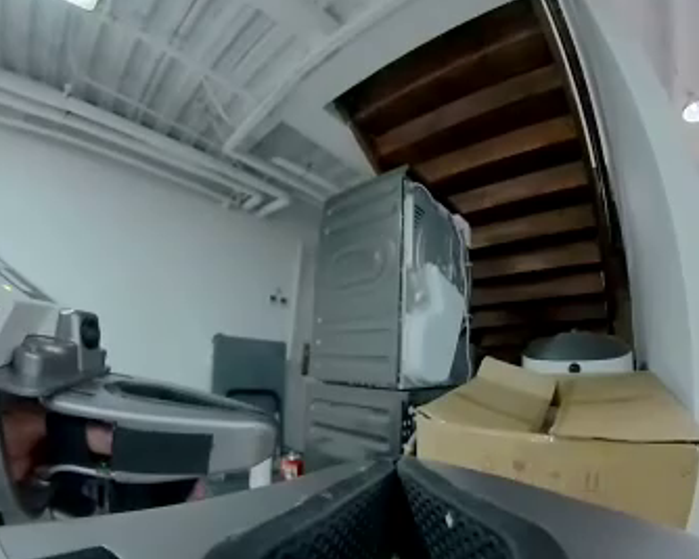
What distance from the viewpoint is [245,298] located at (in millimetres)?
2699

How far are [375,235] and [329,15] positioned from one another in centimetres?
121.3

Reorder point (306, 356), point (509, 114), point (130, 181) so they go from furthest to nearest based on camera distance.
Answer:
point (306, 356)
point (130, 181)
point (509, 114)

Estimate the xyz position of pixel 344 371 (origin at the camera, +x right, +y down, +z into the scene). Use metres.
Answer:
(-0.023, 0.346, 1.156)

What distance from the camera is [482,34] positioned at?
1.279 m

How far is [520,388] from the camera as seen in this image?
89.0cm

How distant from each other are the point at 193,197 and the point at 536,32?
2.586m

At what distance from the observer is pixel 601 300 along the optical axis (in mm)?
1883

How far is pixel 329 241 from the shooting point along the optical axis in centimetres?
139.3

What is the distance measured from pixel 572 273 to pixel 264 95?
244.9 centimetres

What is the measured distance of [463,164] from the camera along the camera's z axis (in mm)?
1738

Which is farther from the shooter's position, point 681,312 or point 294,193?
point 294,193

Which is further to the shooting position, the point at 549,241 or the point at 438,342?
the point at 549,241

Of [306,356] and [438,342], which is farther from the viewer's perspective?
[306,356]

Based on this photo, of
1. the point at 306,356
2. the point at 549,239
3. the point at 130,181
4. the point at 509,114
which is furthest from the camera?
the point at 306,356

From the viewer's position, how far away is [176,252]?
2358 mm

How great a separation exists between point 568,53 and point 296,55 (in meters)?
1.483

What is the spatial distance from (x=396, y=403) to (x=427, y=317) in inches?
12.67

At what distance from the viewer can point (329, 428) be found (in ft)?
3.785

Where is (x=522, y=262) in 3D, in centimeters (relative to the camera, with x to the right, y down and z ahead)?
(119.3, -13.3, 199.7)

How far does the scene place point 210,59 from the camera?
1.694 m

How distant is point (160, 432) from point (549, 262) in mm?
2253

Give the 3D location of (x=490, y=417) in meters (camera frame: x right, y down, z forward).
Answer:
(0.346, 0.342, 0.686)
